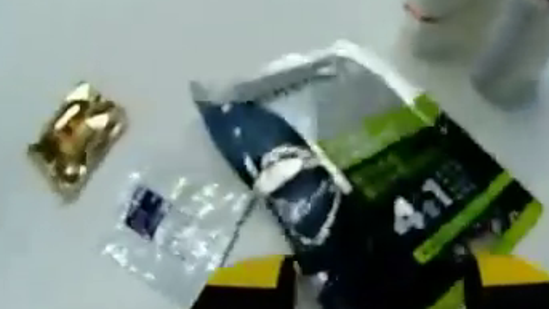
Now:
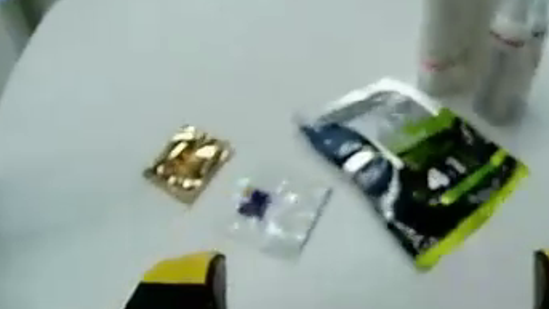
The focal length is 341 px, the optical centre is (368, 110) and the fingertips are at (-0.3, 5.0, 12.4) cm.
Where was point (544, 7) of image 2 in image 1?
out of view
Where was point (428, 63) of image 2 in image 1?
[418, 10]
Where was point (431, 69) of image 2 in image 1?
[421, 20]
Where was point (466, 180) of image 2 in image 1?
[452, 220]
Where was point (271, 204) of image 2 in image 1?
[164, 218]
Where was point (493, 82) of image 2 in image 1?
[509, 47]
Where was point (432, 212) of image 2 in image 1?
[398, 276]
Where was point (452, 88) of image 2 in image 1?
[445, 52]
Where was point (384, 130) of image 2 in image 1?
[329, 122]
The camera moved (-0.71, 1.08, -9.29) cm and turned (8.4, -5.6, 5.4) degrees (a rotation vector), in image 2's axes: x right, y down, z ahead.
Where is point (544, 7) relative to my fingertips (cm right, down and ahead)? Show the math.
Match in image 1: out of view, so can't triangulate
Depth ≈ 23.3 cm
Right of the camera ≈ 13.8 cm
Down from the camera ≈ -8.1 cm
Offset = (right, down, depth) - fingertips = (13.8, -8.1, 23.3) - (-0.3, 5.0, 12.4) = (14.1, -13.1, 10.9) cm
If I closed now, would that point be between the fingertips? no
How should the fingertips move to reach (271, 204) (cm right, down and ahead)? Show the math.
Match in image 1: (164, 218)
Lens distortion: too large to triangulate
Depth ≈ 22.1 cm
Right of the camera ≈ -6.7 cm
Down from the camera ≈ 6.5 cm
Offset = (right, down, depth) - fingertips = (-6.7, 6.5, 22.1) - (-0.3, 5.0, 12.4) = (-6.4, 1.5, 9.7) cm
If I closed now, would that point be between the fingertips? no
